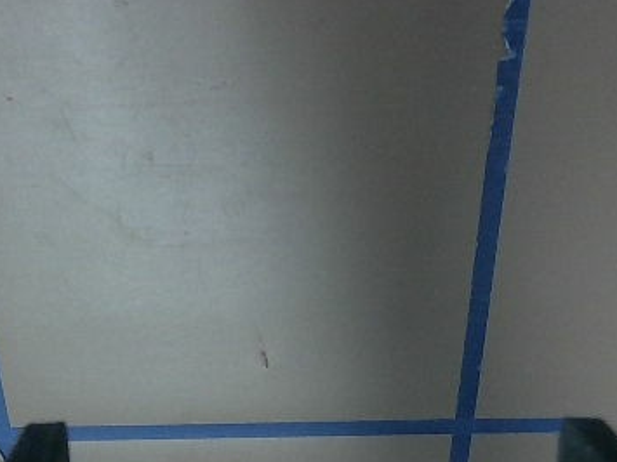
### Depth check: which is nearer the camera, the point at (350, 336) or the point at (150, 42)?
The point at (150, 42), it seems.

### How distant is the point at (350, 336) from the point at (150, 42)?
roughly 6.6in

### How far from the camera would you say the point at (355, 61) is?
It's 13.2in away.

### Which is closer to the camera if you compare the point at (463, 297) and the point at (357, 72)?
Closer: the point at (357, 72)

